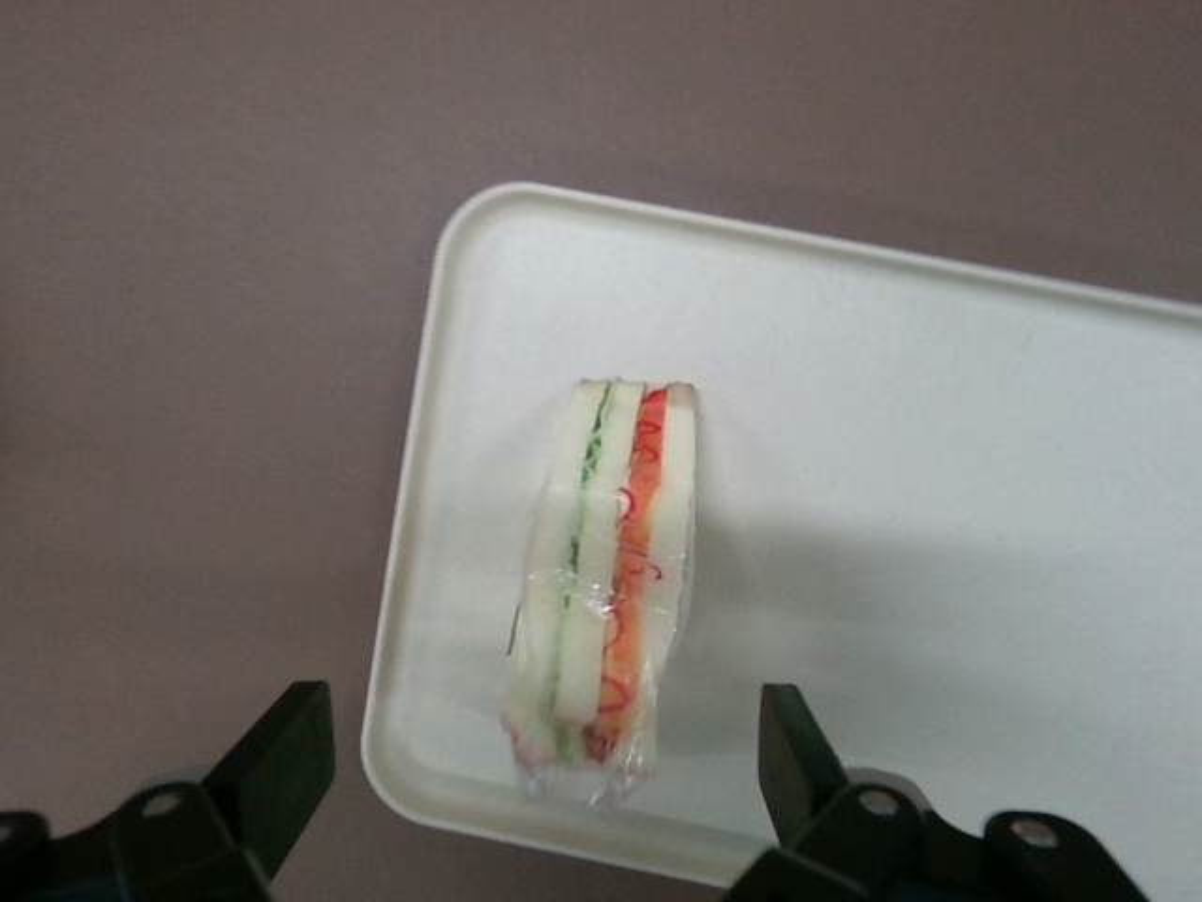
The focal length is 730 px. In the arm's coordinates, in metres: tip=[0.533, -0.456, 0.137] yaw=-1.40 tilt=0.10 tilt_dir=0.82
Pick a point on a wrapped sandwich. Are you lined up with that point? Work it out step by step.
Wrapped sandwich: pixel (611, 585)
Spot straight below the gripper: (577, 617)
Error right in the image ≈ 0.010 m
Error up in the image ≈ 0.007 m
Image right, in the arm's axes = (cos(yaw), sin(yaw)) = (cos(-1.40), sin(-1.40)) = (0.170, -0.985)
Image up, in the arm's axes = (-sin(yaw), cos(yaw)) = (0.985, 0.170)
Move = error right × image right + error up × image up = 0.010 × (0.170, -0.985) + 0.007 × (0.985, 0.170) = (0.009, -0.009) m
Goal = tip + move = (0.533, -0.456) + (0.009, -0.009) = (0.542, -0.465) m
Length of the move = √(0.009² + (-0.009)²) = 0.013 m
Lined up (within 0.02 m)? 0.013 < 0.02, so yes
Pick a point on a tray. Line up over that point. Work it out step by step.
Tray: pixel (902, 472)
Spot straight below the gripper: (577, 617)
Error right in the image ≈ 0.123 m
Error up in the image ≈ 0.036 m
Image right, in the arm's axes = (cos(yaw), sin(yaw)) = (cos(-1.40), sin(-1.40)) = (0.170, -0.985)
Image up, in the arm's axes = (-sin(yaw), cos(yaw)) = (0.985, 0.170)
Move = error right × image right + error up × image up = 0.123 × (0.170, -0.985) + 0.036 × (0.985, 0.170) = (0.056, -0.115) m
Goal = tip + move = (0.533, -0.456) + (0.056, -0.115) = (0.589, -0.571) m
Length of the move = √(0.056² + (-0.115)²) = 0.128 m
Lined up before the move (within 0.02 m)? 0.128 ≥ 0.02, so no
